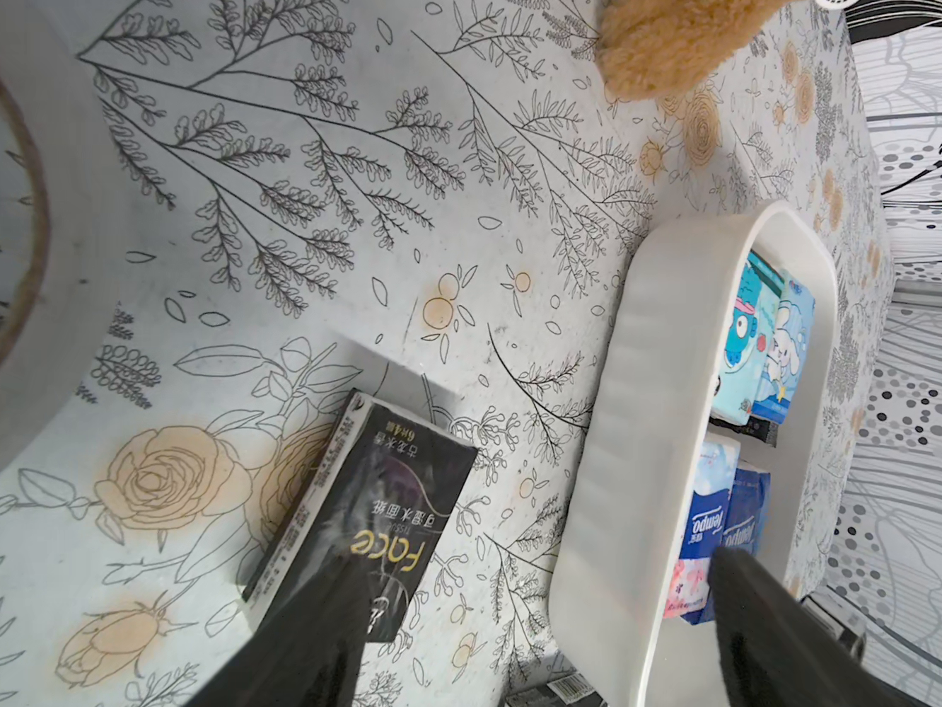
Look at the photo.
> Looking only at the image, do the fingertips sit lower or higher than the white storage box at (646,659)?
higher
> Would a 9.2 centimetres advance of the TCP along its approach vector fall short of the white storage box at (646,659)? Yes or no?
no
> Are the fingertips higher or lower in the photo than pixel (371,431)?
lower
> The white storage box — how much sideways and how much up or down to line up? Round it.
right by 5 centimetres; down by 11 centimetres
